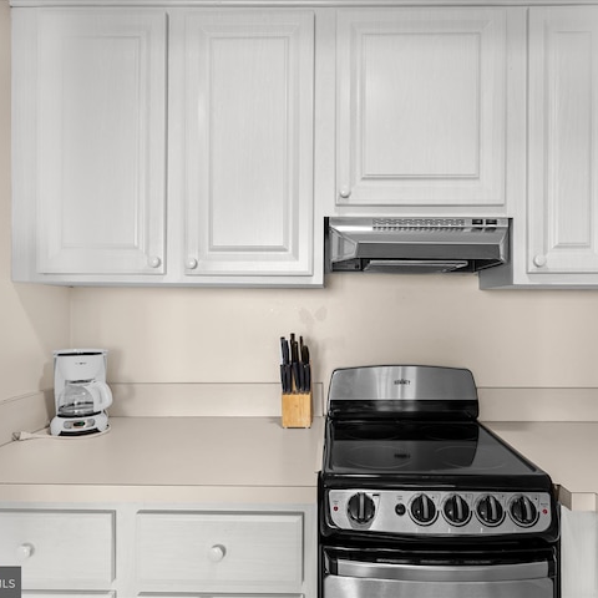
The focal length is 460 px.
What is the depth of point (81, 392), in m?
1.621
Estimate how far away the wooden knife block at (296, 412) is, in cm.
167.5
